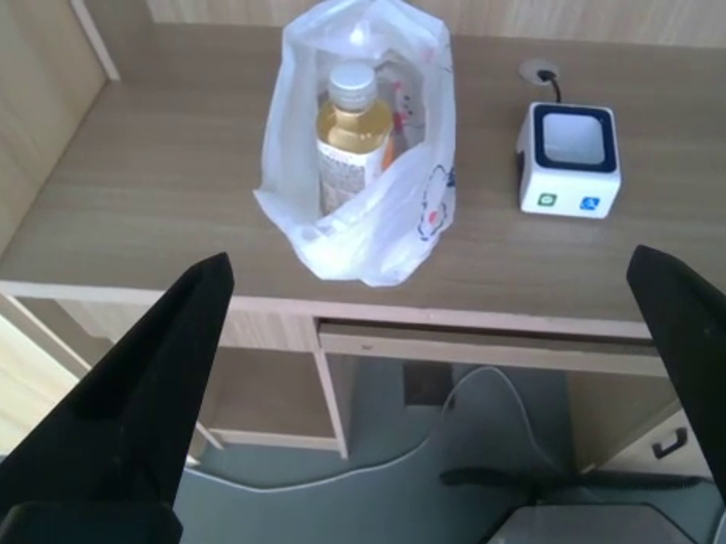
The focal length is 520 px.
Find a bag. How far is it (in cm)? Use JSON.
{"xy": [366, 243], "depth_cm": 42.0}
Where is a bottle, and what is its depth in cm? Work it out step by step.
Pixel: (355, 122)
Opposite edges: (317, 138), (389, 138)
Apparent span = 389 - 317 = 72 px
Real span ~ 6.1 cm
Depth = focal length * real span / apparent span = 520 * 6.1 / 72 = 44.1 cm
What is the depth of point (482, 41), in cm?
74.0
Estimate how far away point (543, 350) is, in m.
0.577
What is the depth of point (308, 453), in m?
1.120
